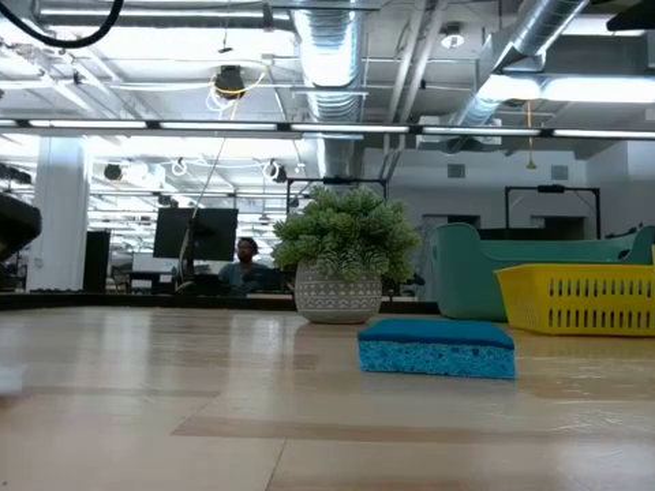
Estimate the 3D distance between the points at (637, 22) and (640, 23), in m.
0.003
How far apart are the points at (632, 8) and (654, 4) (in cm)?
1.9
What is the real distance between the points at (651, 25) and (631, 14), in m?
0.02
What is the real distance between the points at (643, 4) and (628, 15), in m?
0.01
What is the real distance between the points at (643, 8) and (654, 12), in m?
0.01
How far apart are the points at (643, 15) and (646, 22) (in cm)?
0.9
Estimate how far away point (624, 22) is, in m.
0.47
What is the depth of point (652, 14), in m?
0.46
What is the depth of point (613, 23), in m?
0.48
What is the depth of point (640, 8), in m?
0.47
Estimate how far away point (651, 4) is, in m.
0.46
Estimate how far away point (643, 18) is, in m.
0.46
